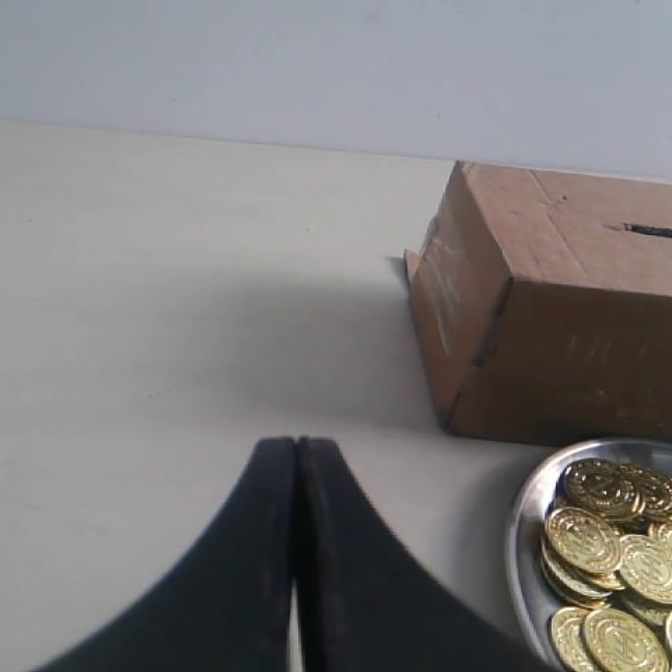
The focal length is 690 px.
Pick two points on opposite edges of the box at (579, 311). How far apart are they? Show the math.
Real size ≈ 15.9 cm
Endpoints: (571, 441), (589, 177)
Size in pixels = √((589 − 571)² + (441 − 177)²) = 265 px
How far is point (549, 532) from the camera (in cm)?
31.9
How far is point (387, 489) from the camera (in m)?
0.341
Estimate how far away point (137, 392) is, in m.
0.372
